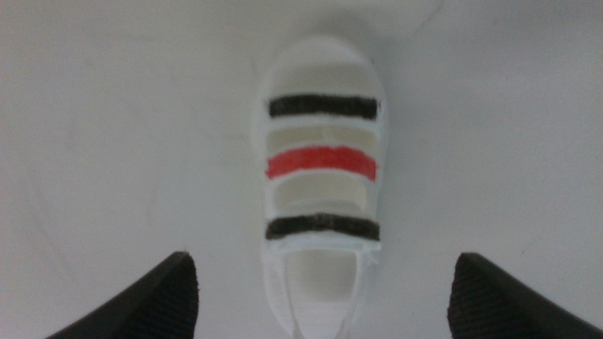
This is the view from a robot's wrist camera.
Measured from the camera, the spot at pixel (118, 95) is 19cm away.
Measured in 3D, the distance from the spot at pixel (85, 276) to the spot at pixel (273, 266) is 9cm.
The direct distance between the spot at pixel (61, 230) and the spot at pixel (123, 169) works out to 4cm.
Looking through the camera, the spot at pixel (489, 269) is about 10cm away.
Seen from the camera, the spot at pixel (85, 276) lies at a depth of 20cm.
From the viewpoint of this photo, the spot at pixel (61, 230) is 20cm away.
